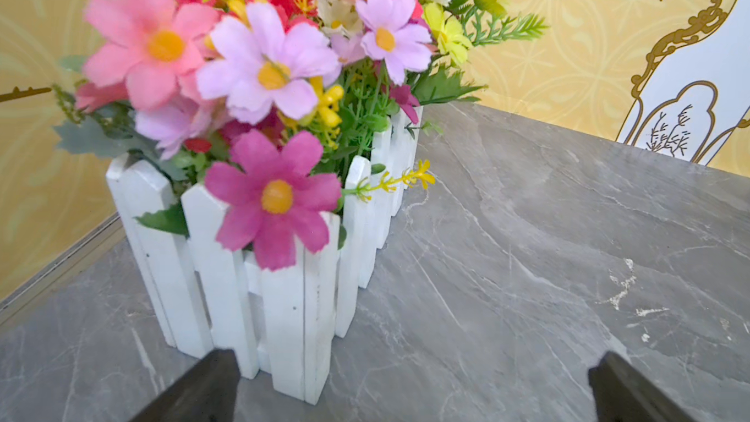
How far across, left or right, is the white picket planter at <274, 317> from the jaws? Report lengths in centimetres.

Something like 5.6 centimetres to the left.

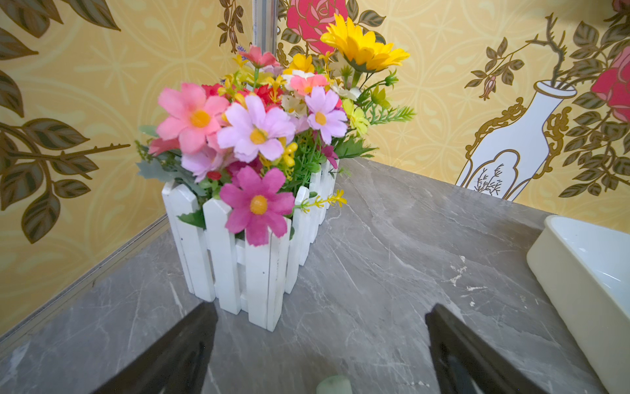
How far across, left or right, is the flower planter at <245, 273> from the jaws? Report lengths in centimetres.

Something like 5.6 centimetres to the left.

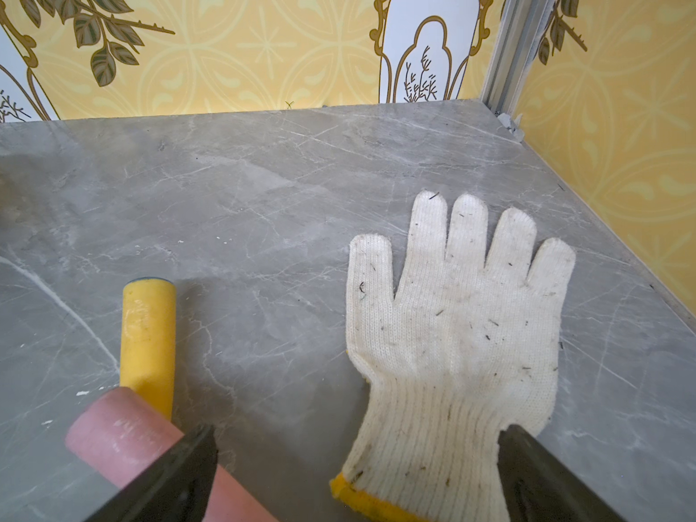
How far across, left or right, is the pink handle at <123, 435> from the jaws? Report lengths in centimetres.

Something like 8.5 centimetres to the left.

